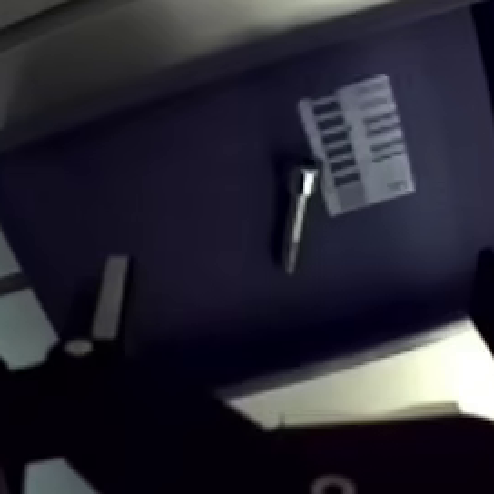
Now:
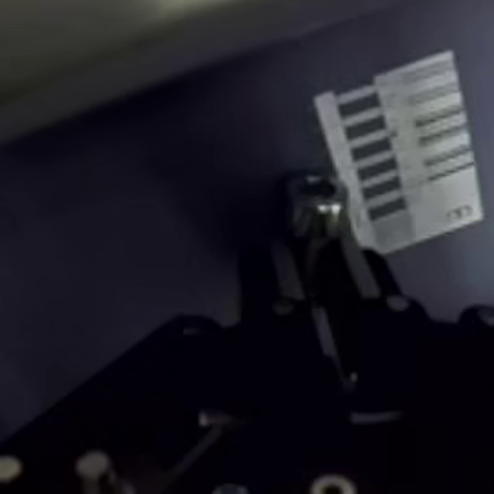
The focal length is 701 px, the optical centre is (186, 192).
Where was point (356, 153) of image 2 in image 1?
[325, 140]
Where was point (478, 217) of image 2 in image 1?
[411, 189]
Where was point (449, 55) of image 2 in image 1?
[385, 77]
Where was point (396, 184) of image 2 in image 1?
[352, 162]
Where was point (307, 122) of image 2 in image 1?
[293, 117]
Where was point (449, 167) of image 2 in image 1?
[388, 153]
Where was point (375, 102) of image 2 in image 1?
[337, 106]
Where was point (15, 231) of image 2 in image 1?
[98, 182]
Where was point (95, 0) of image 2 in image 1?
[161, 34]
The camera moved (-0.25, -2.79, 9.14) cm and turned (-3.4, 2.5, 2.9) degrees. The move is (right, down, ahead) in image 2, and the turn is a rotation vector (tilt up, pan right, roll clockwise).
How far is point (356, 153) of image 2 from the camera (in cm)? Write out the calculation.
Match in image 1: (325, 140)
Lens distortion: small
Without the rotation = (325, 140) rotated by (3.4, -2.5, -2.9) degrees = (290, 92)
Disparity in x = 290 − 356 = -66 px
Pixels from centre = 290 − 186 = 104 px
Depth = (focal length × move right − pixels from centre × move ahead) ÷ disparity = (701 × (-0.25) − 104 × 9.14) ÷ (-66) = (-175.25 − 950.56) ÷ (-66) = -1125.81 ÷ (-66) = 17.1 cm
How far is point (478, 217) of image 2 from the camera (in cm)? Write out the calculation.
Match in image 1: (411, 189)
Lens distortion: too large to triangulate
Estimated depth ≈ 17.7 cm
